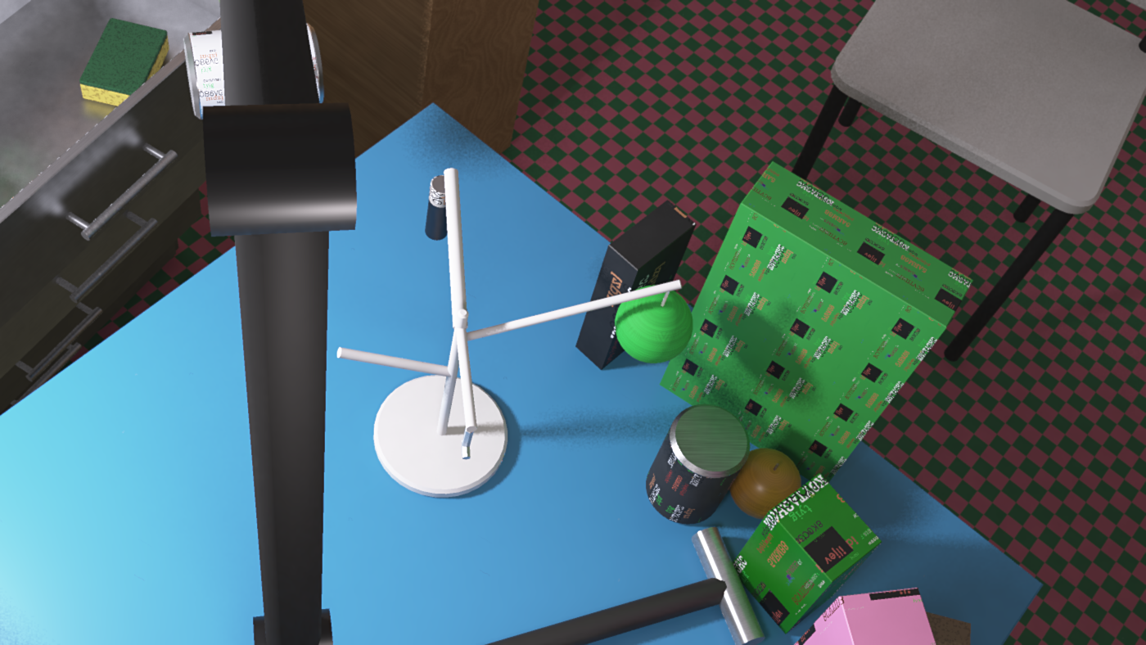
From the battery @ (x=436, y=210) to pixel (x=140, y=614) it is 0.429 meters.
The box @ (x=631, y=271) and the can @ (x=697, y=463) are 0.181 meters apart.
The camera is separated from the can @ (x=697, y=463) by 1.167 meters.
